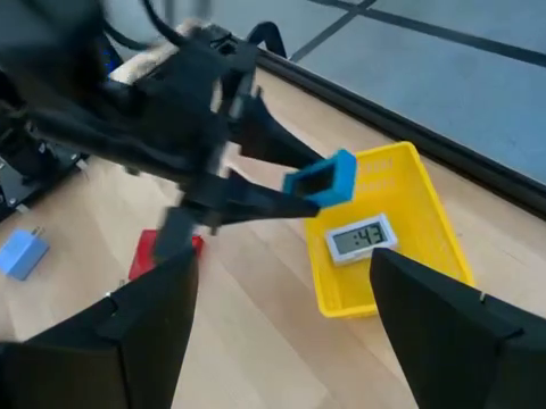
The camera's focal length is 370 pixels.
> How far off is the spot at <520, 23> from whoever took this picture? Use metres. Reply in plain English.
The distance from the camera to the spot at <520, 23> is 1.708 m.
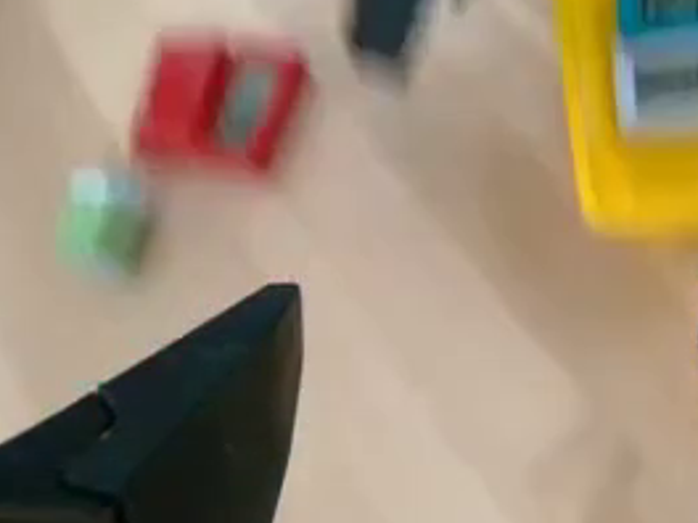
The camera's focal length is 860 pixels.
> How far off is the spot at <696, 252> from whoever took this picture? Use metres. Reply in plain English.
The distance from the camera to the spot at <696, 252> is 0.307 m.
